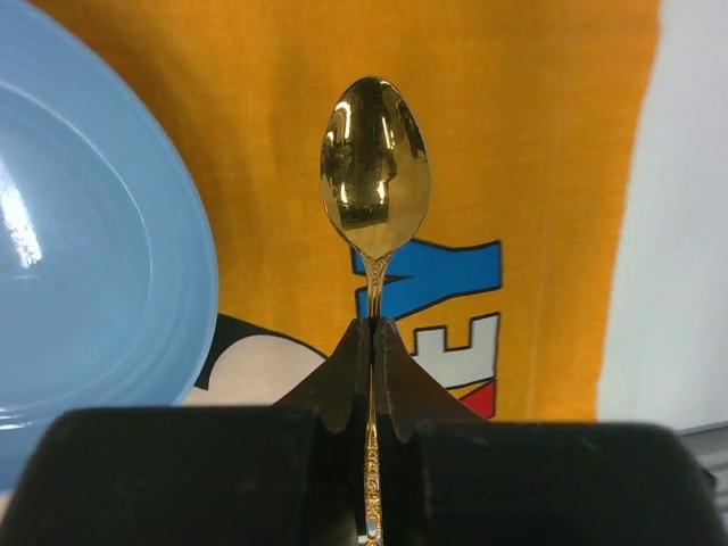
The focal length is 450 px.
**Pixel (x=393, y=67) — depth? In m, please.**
0.179m

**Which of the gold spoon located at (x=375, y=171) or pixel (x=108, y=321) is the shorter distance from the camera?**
the gold spoon located at (x=375, y=171)

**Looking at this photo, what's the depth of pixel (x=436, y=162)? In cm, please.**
19.6cm

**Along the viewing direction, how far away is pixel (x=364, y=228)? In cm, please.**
13.9cm

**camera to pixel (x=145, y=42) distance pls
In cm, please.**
15.8cm

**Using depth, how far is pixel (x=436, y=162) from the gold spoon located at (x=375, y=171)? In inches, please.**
2.9in

